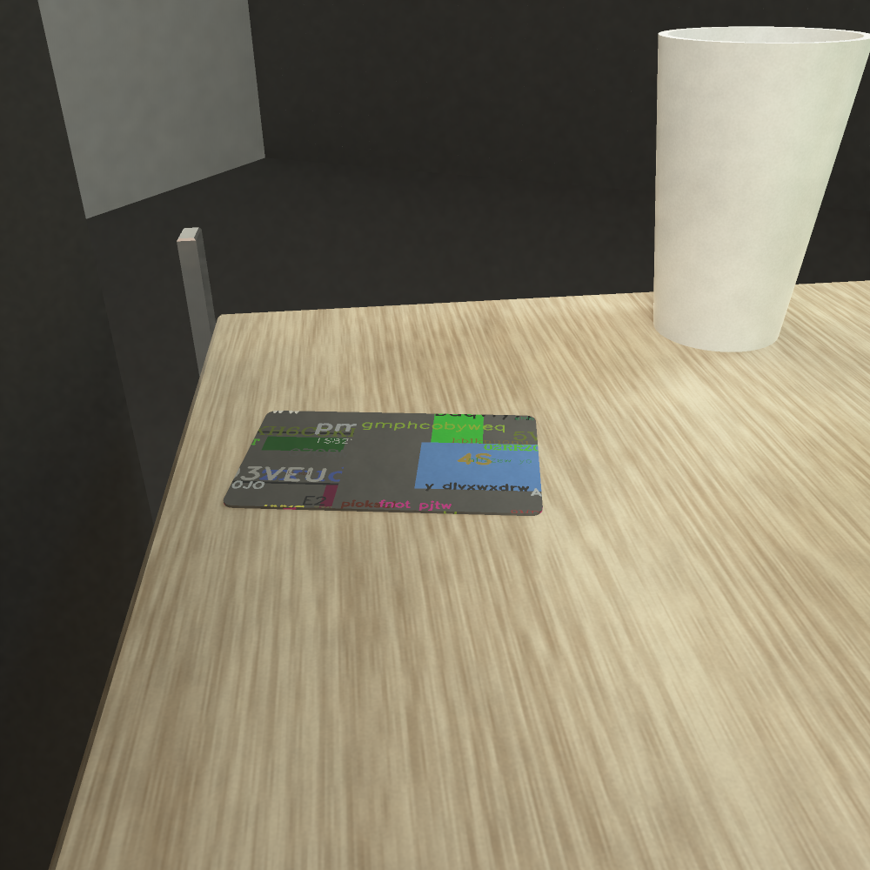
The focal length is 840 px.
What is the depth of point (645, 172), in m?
3.48
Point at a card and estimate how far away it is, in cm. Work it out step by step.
Pixel: (391, 464)
Edge pixels: (243, 459), (538, 465)
Span in the image = sqrt((538 - 243)^2 + (465 - 459)^2) = 295 px
Actual span ≈ 8.6 cm
Distance = focal length * actual span / span in the image = 840 * 8.6 / 295 = 24.5 cm
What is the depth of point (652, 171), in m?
3.47
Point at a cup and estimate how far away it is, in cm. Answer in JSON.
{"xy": [743, 172], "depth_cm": 27.1}
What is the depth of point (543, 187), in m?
3.60
